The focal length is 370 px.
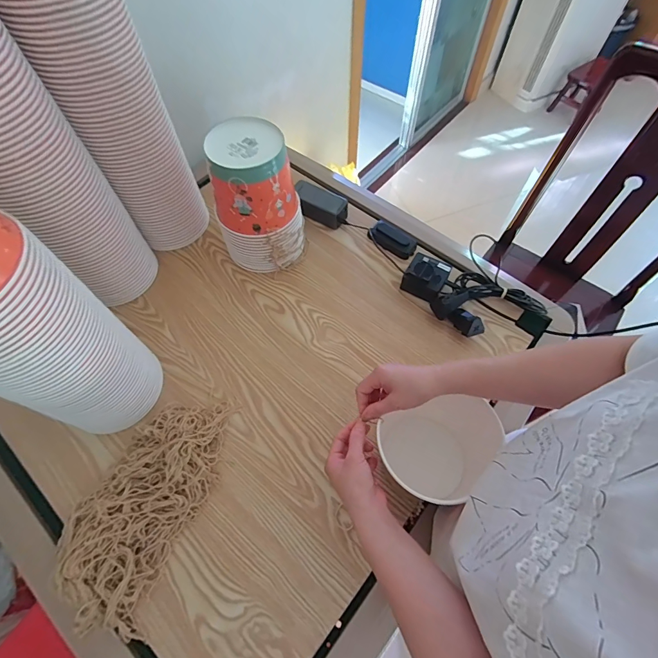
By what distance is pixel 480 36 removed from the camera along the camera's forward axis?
213.0cm

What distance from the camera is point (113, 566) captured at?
493mm

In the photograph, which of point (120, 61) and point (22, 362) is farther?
point (120, 61)

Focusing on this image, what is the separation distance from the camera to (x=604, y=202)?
1.04 meters

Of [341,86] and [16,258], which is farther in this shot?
[341,86]

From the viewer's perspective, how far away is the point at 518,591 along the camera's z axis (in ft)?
0.86

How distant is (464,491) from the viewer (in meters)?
0.57

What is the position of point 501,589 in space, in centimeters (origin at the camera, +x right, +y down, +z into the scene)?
(13.4, 20.2, 28.4)

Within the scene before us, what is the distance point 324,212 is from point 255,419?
0.47 metres

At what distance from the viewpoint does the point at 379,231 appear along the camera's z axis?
793 millimetres

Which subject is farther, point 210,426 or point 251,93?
point 251,93

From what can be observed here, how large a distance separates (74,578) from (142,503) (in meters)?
0.11

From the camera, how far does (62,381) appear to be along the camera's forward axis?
19.33 inches

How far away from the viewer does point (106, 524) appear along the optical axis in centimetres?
49.7

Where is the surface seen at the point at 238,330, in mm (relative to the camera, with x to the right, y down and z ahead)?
(-172, 4, 705)

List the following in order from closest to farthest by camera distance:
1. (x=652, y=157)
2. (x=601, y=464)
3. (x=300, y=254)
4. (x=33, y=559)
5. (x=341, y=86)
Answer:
(x=601, y=464) → (x=33, y=559) → (x=300, y=254) → (x=652, y=157) → (x=341, y=86)

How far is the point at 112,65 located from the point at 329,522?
0.74 m

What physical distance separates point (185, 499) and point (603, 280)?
243.5 cm

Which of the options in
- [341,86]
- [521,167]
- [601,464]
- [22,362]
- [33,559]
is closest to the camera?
[601,464]

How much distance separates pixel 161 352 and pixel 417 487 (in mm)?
506

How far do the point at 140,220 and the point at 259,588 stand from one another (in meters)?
0.67

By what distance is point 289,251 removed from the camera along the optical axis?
2.435 ft

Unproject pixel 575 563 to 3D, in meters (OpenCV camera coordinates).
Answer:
(0.165, 0.157, 0.244)
